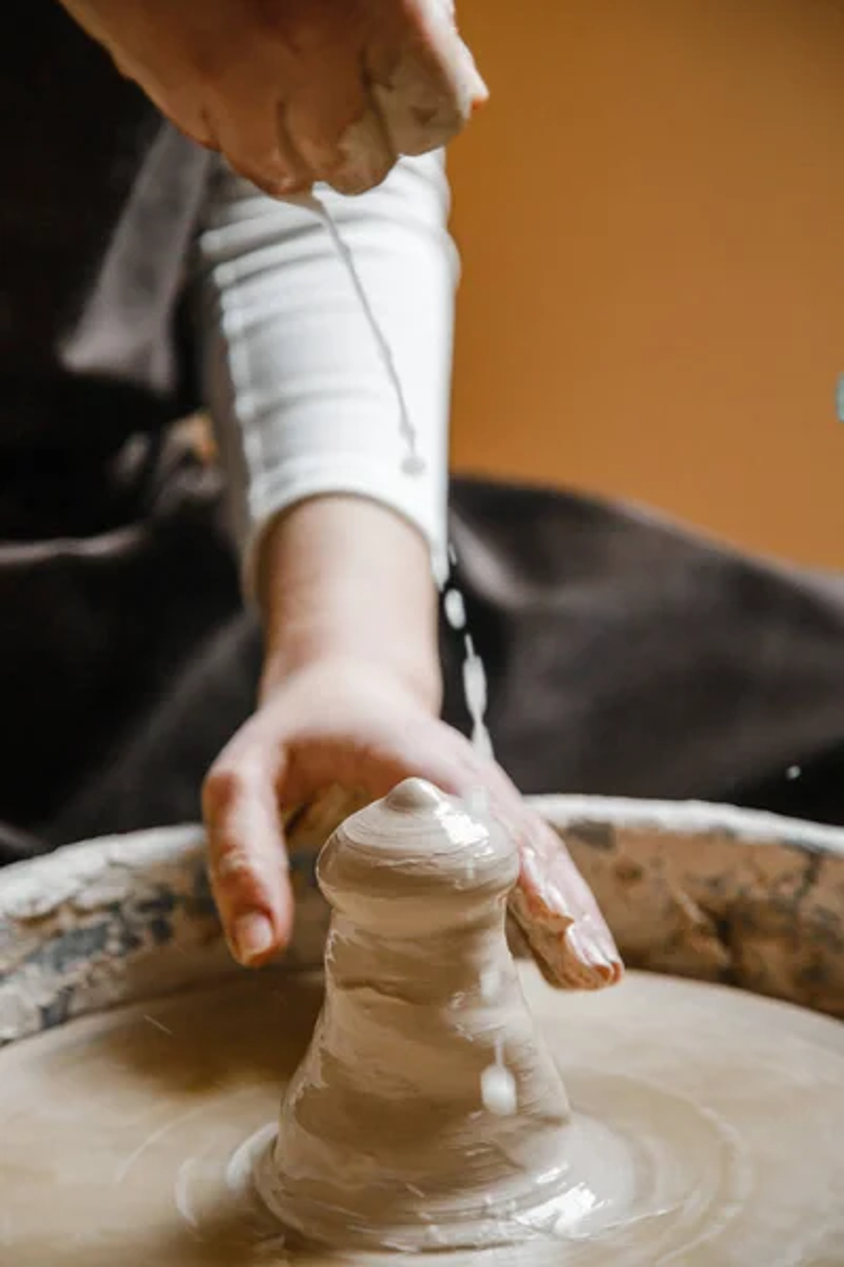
1. From this vantage point, how far off is the spinning clay form, in m?
Close to 0.906 m.
2. Is the spot at [233, 74] farther from the camera than the spot at [62, 357]? True or false?
False.
3. Give me the range from the camera to the spot at [93, 970]. In m, please.
I'd say 1.107 m.
4. Determine the distance from the spinning clay form at [420, 1046] to the spot at [233, 74]. In m, please.
~0.355 m
5. the camera and the spot at [11, 83] less than 0.6 m apart? True or false?
False.
